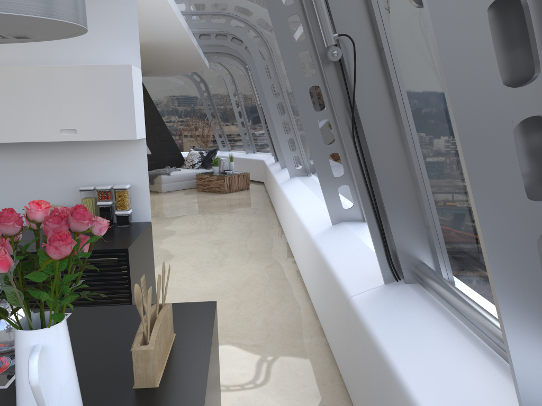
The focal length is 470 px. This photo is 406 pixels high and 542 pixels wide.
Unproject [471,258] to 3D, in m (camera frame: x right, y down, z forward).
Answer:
(0.91, 0.25, 2.12)

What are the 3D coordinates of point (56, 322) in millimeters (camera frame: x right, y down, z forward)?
(-555, 310, 1214)

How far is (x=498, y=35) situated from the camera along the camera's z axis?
1.20m

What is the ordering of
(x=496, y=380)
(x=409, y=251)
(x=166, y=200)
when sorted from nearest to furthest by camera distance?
(x=496, y=380), (x=409, y=251), (x=166, y=200)

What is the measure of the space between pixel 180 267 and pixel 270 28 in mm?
3347

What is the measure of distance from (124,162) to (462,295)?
2654 millimetres

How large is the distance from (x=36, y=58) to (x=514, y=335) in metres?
3.58

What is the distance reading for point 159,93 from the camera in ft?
44.7

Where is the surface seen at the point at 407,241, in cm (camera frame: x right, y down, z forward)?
(74, 21, 253)

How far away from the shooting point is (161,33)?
672 cm

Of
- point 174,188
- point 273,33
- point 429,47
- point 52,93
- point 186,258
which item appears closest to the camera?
point 429,47

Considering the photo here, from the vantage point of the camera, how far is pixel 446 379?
1725 millimetres

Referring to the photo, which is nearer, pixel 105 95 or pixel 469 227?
pixel 469 227

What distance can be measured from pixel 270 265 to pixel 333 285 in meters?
2.31

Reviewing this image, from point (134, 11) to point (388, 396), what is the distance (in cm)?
309

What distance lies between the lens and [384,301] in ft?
8.10

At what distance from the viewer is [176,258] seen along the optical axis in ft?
18.8

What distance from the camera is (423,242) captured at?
254cm

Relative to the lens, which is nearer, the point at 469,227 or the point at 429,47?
the point at 429,47

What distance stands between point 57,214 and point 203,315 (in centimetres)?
94

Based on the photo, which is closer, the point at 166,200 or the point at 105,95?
the point at 105,95

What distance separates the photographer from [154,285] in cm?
379

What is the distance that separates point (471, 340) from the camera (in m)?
1.91
